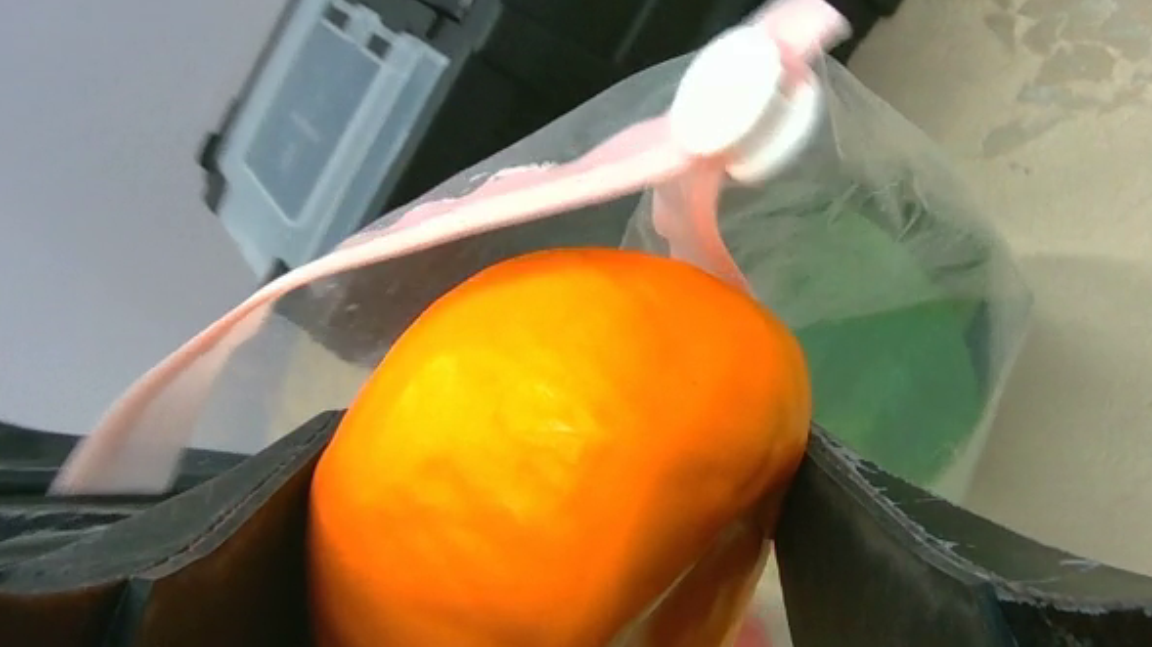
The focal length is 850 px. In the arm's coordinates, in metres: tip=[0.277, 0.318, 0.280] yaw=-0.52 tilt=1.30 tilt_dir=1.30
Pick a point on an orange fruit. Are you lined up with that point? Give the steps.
Orange fruit: at (558, 464)
Spot straight below the gripper: (1034, 541)
Offset right in the image ~ 0.035 m (measured parallel to the ground, though from here the point appears left of the landing spot)
Offset up in the image ~ -0.015 m (measured parallel to the ground, though from here the point appears above the landing spot)
Image right, in the arm's axes = (cos(yaw), sin(yaw)) = (cos(-0.52), sin(-0.52)) = (0.868, -0.497)
Image up, in the arm's axes = (-sin(yaw), cos(yaw)) = (0.497, 0.868)
Move = offset right * image right + offset up * image up = 0.035 * (0.868, -0.497) + (-0.015) * (0.497, 0.868) = (0.023, -0.030) m
Target = tip + move = (0.277, 0.318) + (0.023, -0.030) = (0.300, 0.288) m
Length of the move = sqrt(0.023**2 + (-0.030)**2) = 0.038 m
Lined up (within 0.02 m)? 0.038 >= 0.02, so no
